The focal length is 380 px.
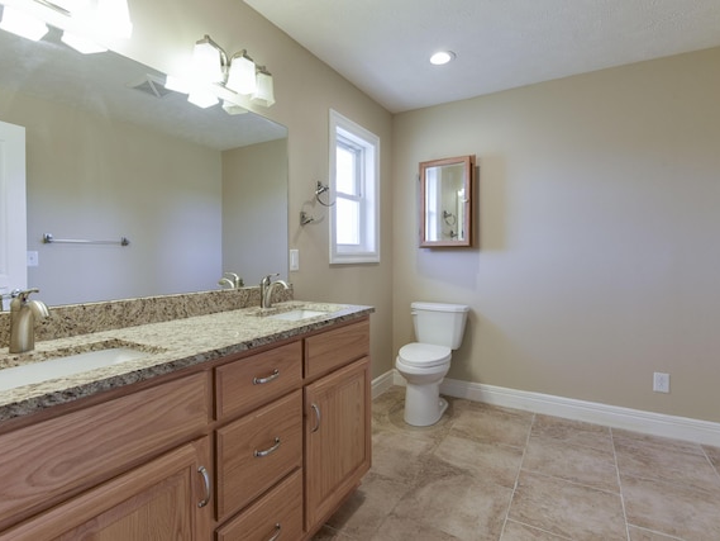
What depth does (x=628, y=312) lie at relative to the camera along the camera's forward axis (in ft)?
8.02

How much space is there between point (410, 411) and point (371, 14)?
7.62ft

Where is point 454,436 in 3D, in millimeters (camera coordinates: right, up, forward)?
(585, -1026, 2343)

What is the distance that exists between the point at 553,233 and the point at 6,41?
9.39 ft

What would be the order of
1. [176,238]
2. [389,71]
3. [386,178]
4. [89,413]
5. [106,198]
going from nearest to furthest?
[89,413] < [106,198] < [176,238] < [389,71] < [386,178]

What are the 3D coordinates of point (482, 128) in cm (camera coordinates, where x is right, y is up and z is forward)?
(91, 106, 282)

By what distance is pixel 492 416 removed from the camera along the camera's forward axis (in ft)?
8.69

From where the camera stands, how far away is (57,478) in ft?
2.28

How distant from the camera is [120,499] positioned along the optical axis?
79 centimetres

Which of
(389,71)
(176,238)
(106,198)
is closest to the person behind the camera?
(106,198)

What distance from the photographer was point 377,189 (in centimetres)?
296

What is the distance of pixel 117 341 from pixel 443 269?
2344 millimetres

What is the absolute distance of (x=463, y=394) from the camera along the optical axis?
2951mm

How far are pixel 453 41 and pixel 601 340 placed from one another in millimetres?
2087

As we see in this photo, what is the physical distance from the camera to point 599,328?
2529mm

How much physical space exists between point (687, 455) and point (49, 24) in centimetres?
348

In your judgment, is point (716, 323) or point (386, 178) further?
point (386, 178)

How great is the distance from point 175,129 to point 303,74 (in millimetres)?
943

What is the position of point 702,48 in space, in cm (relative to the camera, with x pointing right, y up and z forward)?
(198, 128, 223)

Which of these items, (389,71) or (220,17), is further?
(389,71)

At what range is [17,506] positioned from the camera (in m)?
0.64

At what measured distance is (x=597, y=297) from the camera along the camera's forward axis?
252 cm
